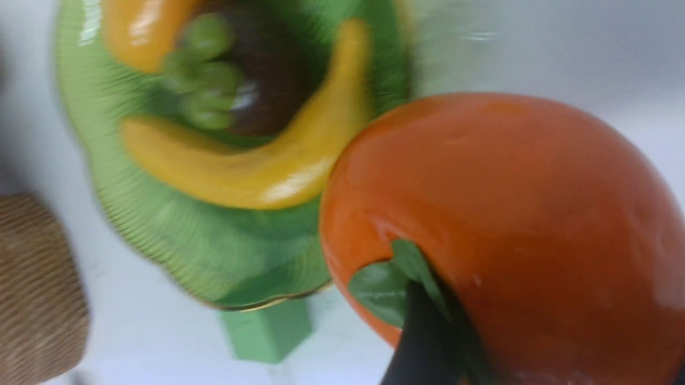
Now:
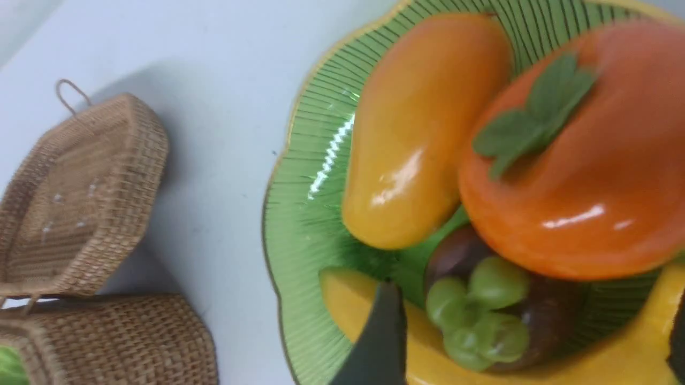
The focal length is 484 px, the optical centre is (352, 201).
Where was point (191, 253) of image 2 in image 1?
[29, 150]
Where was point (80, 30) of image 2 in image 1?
out of view
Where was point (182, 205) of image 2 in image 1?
[14, 103]
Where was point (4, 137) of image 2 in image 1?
out of view
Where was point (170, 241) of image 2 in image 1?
[11, 143]
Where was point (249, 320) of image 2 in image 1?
[88, 201]
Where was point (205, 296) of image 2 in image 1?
[48, 189]
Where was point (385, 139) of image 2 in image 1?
out of view
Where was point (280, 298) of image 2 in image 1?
[86, 153]
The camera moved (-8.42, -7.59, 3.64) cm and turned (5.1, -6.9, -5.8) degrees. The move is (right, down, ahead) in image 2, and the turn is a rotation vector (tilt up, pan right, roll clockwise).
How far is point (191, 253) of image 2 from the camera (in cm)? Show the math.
In image 1: (29, 150)
Lens distortion: small
With the camera's turn undone = (29, 150) rotated by (-5.1, 6.9, 5.8) degrees = (113, 168)
Shift in y = 168 − 253 = -85 px
Pixels from centre = 168 − 201 = -33 px
Depth = (focal length × move down − pixels from centre × move ahead) / shift = (484 × (-7.59) − (-33) × 3.64) / (-85) = (-3673.56 − (-120.12)) / (-85) = -3553.44 / (-85) = 41.8 cm
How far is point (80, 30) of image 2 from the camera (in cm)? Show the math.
In image 1: out of view, so can't triangulate
Estimated depth ≈ 52.3 cm
